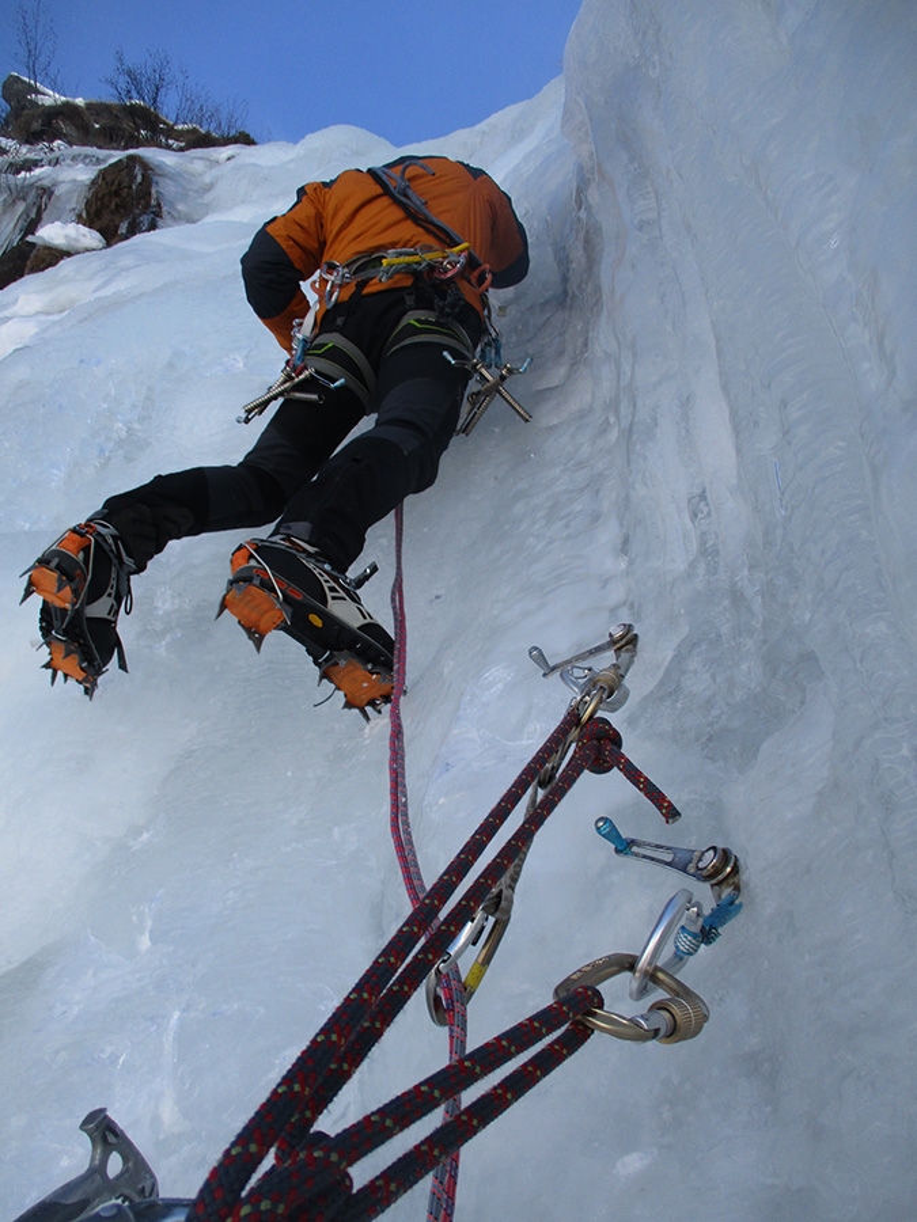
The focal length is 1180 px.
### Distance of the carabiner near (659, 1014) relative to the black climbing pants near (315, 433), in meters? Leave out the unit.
1.31

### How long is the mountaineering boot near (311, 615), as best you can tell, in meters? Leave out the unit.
0.29

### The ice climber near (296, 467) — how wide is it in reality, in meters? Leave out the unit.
0.47

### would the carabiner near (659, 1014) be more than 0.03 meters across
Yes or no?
yes

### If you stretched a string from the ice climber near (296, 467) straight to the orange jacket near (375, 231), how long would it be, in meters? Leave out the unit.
0.50

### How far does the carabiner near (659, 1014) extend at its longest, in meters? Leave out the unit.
0.12

